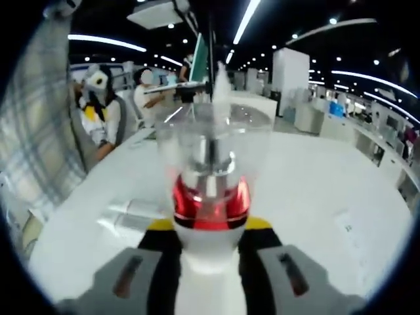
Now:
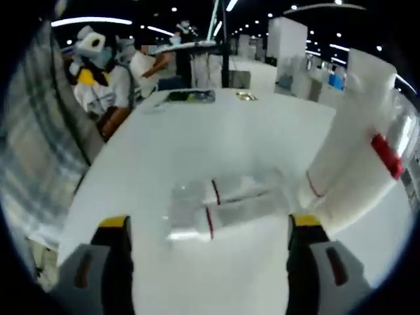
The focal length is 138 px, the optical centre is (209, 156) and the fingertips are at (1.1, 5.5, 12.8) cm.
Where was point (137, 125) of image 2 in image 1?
[118, 158]
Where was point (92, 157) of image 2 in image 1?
[89, 171]
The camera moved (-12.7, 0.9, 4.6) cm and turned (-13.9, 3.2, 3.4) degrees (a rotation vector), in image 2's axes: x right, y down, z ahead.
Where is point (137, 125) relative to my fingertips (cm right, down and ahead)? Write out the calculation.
Same point in image 1: (118, 158)
Lens distortion: too large to triangulate
Depth ~ 27.6 cm
Right of the camera ~ -16.4 cm
Down from the camera ~ -7.1 cm
Offset = (right, down, depth) - fingertips = (-16.4, -7.1, 27.6) - (1.1, 5.5, 12.8) = (-17.5, -12.6, 14.8) cm
Would closing now pinch that exact spot? no
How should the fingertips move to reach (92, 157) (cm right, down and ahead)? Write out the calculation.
Same point in image 1: (89, 171)
Lens distortion: too large to triangulate
Depth ~ 19.7 cm
Right of the camera ~ -22.9 cm
Down from the camera ~ 0.2 cm
Offset = (right, down, depth) - fingertips = (-22.9, 0.2, 19.7) - (1.1, 5.5, 12.8) = (-24.0, -5.3, 6.9) cm
Would closing now pinch that exact spot? no
